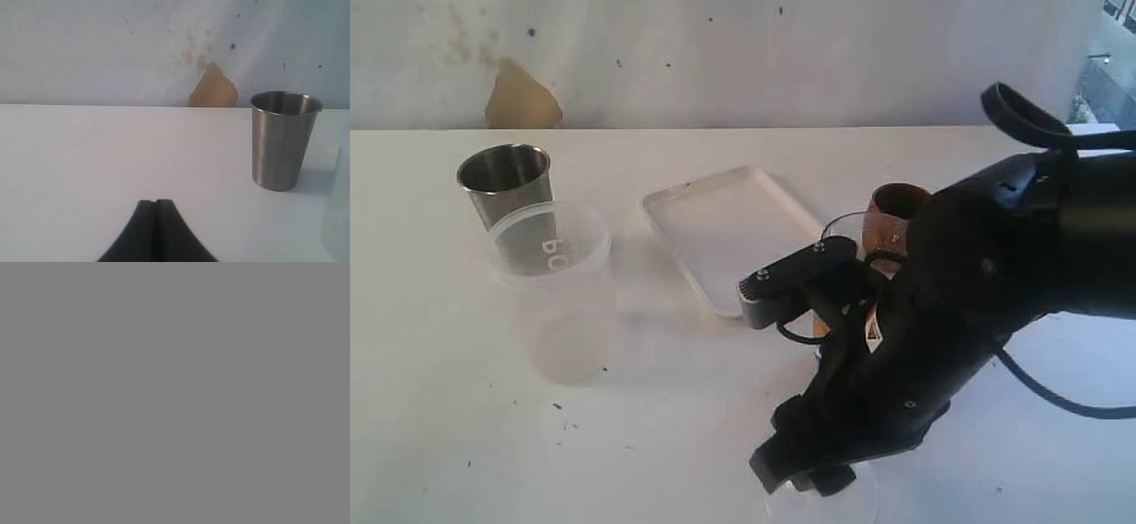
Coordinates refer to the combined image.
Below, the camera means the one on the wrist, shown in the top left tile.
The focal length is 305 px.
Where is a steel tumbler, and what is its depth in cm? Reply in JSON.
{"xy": [282, 140], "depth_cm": 39.2}
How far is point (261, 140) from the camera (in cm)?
41.3
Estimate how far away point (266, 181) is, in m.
0.435
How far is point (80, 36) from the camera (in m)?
0.688
